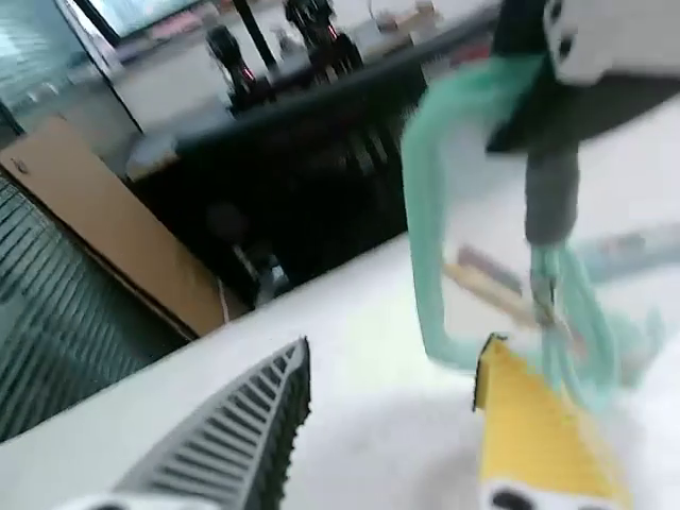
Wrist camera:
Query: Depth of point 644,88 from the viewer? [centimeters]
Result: The depth is 12.4 centimeters.
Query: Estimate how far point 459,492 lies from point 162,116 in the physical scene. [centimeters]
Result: About 224.0 centimeters.
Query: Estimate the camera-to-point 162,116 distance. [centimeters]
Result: I'd say 221.3 centimeters.
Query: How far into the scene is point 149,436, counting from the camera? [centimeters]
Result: Looks like 50.3 centimeters.
